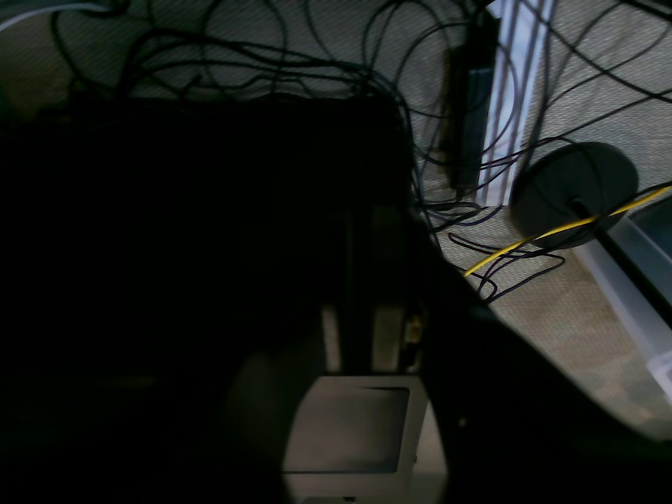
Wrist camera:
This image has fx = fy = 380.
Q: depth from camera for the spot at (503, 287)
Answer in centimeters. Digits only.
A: 90.7
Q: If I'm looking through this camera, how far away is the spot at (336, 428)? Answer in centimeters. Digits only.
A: 29.9
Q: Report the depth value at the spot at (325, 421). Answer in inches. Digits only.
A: 11.6
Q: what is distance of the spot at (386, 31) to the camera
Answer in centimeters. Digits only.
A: 52.1
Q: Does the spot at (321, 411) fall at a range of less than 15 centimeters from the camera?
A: No
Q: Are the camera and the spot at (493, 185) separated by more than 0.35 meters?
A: Yes
